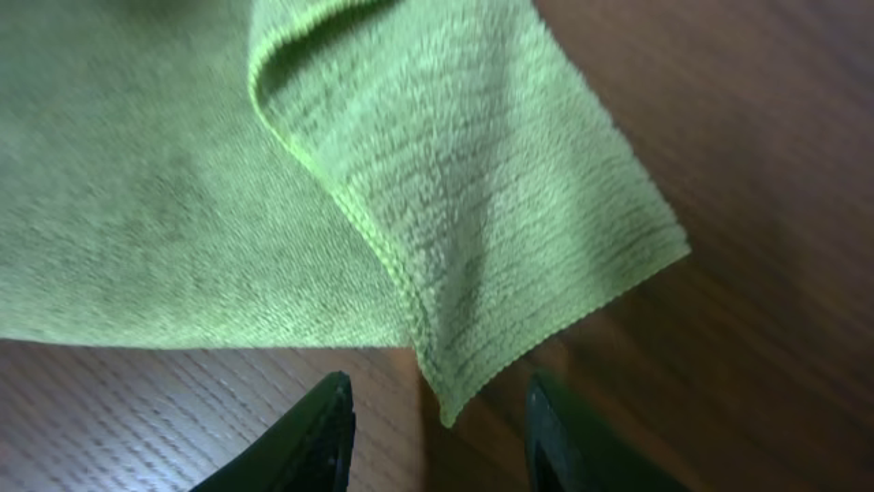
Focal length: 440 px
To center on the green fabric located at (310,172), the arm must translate left.
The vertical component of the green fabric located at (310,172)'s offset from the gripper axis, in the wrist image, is 33 millimetres up.
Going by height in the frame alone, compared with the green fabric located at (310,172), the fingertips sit lower.
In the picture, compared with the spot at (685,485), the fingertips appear higher.
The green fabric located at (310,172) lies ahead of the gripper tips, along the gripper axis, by 65 millimetres.
